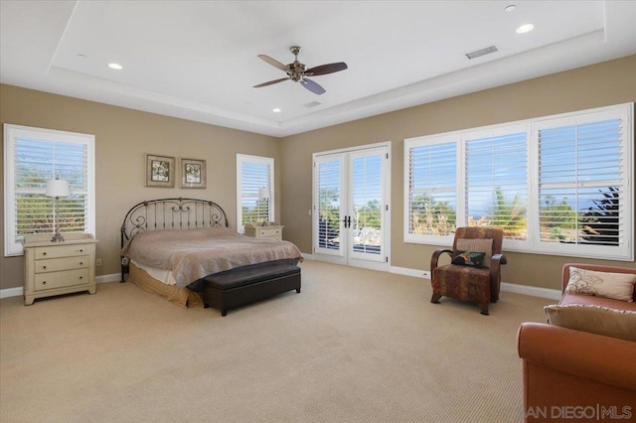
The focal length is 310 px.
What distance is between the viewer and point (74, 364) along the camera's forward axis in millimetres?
2562

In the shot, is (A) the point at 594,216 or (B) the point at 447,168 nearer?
(A) the point at 594,216

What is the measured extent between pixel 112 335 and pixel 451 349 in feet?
10.8

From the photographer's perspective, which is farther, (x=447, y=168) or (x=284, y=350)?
(x=447, y=168)

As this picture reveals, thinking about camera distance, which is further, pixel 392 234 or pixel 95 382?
pixel 392 234

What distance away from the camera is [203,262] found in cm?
388

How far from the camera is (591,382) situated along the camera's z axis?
1.34m

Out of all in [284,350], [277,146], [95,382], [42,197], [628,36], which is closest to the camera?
[95,382]

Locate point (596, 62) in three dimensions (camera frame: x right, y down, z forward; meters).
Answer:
(3.49, -1.87, 3.93)

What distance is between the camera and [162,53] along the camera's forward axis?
12.6ft

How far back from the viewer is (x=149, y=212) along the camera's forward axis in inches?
229

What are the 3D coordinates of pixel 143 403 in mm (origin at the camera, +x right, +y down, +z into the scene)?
(-1153, 1271, 2072)

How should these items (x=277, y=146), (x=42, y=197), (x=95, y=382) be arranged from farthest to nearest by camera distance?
1. (x=277, y=146)
2. (x=42, y=197)
3. (x=95, y=382)

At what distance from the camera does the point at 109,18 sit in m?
3.12

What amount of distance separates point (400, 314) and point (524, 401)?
88.5 inches

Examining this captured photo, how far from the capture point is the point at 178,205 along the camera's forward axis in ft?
20.3

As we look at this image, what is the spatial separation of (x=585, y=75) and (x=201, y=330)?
5.62 metres

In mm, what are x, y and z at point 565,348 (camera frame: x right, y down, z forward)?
(1061, 585, 1342)

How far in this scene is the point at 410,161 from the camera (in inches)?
224

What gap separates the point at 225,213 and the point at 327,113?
120 inches

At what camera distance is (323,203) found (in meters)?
7.14

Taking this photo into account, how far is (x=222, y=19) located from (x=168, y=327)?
3.26 meters

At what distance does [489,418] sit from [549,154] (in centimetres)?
379
